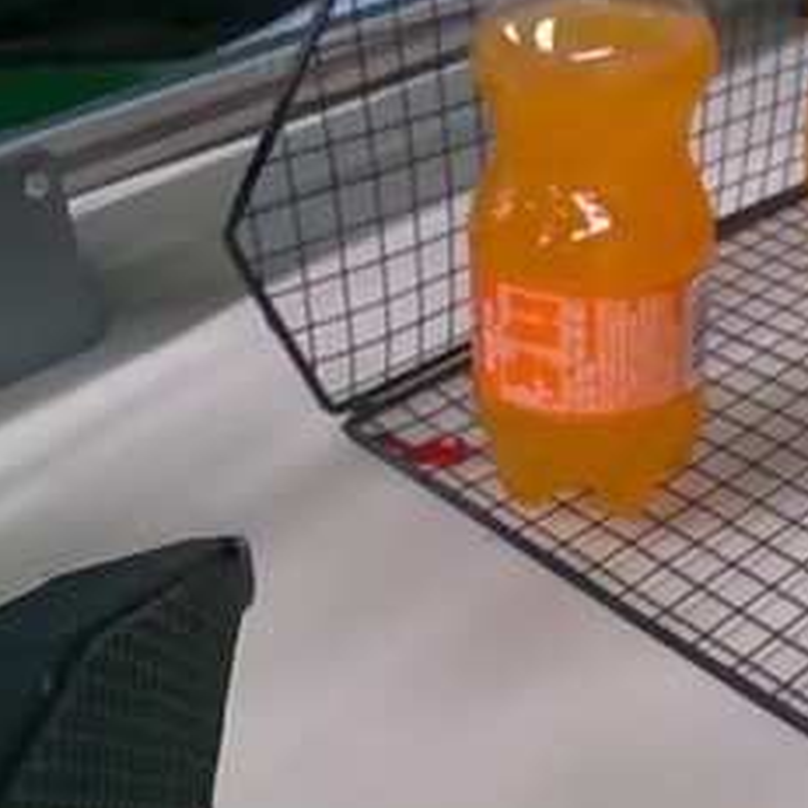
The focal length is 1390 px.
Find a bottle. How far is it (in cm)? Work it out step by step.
Pixel: (596, 57)
Opposite edges: (485, 174), (698, 178)
Apparent span = √((698 − 485)² + (178 − 174)²) = 213 px
Actual span ≈ 5.1 cm
Distance = focal length × actual span / apparent span = 1390 × 5.1 / 213 = 33.3 cm
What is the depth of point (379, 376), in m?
0.428
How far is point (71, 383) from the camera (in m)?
0.433
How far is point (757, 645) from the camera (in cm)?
33.0
